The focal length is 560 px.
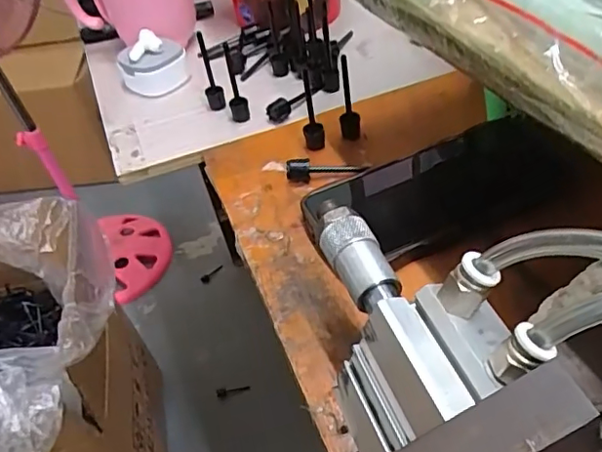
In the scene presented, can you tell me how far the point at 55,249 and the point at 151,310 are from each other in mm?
470

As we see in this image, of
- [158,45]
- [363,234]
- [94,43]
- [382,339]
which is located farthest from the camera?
[94,43]

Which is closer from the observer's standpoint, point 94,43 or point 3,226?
point 94,43

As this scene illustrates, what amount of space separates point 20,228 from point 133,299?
0.491 meters

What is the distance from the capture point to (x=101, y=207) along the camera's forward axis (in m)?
1.539

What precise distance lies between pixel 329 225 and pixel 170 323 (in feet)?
3.422

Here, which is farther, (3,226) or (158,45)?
(3,226)

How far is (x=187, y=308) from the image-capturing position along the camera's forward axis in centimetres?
125.6

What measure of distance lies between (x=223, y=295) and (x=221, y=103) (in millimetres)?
828

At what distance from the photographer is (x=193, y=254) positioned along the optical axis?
1.366 m

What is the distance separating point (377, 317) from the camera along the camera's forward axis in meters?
0.191

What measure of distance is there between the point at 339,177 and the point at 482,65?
16.3cm

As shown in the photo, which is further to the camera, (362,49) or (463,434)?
(362,49)

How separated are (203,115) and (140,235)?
956mm

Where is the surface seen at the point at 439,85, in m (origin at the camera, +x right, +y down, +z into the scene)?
(0.112, -0.113, 0.449)

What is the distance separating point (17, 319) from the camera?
0.905 metres

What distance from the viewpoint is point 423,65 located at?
20.74 inches

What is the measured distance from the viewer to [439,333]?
0.605 feet

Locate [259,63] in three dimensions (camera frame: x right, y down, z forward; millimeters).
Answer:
(-37, -145, 518)

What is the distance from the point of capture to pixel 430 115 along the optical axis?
42.8 centimetres

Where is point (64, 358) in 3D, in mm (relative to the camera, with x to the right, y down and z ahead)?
(-260, 148, 629)

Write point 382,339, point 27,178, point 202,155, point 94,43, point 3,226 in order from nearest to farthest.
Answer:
point 382,339, point 202,155, point 94,43, point 3,226, point 27,178

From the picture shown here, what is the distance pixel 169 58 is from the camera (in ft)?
1.624
